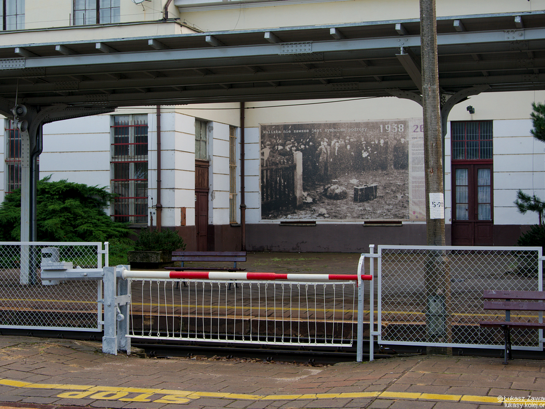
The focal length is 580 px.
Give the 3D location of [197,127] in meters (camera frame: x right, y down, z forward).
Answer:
(-2.48, -2.52, 19.16)

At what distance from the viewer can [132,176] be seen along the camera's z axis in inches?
708

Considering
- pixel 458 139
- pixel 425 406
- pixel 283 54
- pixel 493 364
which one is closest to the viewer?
pixel 425 406

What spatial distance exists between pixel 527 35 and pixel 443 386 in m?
5.84

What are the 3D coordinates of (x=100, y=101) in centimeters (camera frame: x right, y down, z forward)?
(-381, -228, 1287)

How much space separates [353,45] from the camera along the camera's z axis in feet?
31.1

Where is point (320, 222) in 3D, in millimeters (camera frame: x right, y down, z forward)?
(1701, 638, 20766)

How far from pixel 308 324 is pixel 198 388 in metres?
2.29

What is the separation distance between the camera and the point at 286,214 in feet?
69.3

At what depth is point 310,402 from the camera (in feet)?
17.5

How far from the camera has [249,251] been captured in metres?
21.4

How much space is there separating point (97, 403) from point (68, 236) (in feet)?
38.2

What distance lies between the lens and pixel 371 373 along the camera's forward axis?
6.34 metres

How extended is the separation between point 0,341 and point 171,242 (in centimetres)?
782

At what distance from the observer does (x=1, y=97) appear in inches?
500

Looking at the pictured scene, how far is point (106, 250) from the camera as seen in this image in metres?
7.94

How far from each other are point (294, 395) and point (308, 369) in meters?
1.62

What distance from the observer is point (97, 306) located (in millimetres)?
8963

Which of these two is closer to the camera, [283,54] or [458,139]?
[283,54]

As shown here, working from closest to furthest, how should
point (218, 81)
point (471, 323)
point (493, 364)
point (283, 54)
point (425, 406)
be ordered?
point (425, 406) → point (493, 364) → point (471, 323) → point (283, 54) → point (218, 81)

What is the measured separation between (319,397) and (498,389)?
5.40 ft

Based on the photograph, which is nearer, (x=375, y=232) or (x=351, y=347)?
(x=351, y=347)

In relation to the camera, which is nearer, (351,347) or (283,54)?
(351,347)
